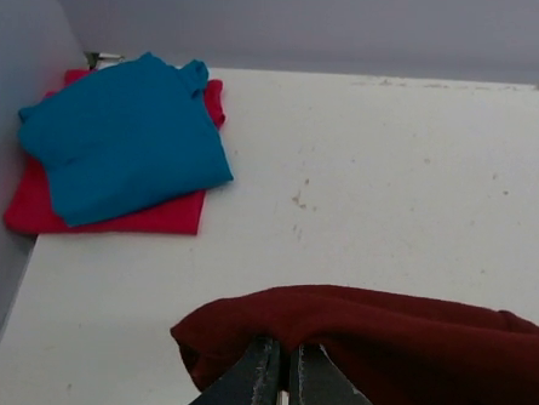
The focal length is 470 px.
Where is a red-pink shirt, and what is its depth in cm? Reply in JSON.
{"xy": [155, 212], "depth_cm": 54.4}
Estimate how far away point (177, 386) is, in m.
0.464
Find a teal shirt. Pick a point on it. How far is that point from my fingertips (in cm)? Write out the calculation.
Where the fingertips would meet: at (292, 325), depth: about 14.8 cm
Teal shirt: at (122, 135), depth: about 54.2 cm
Ahead = object depth - fingertip depth = 54.2 - 14.8 = 39.4 cm
Right of the fingertips: about -21.8 cm
Down from the fingertips: about -15.4 cm
Straight-line distance = sqrt(ahead^2 + right^2 + down^2) = sqrt(39.4^2 + (-21.8)^2 + (-15.4)^2) = 47.6 cm
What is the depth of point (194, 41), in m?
0.690
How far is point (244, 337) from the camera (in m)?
0.131
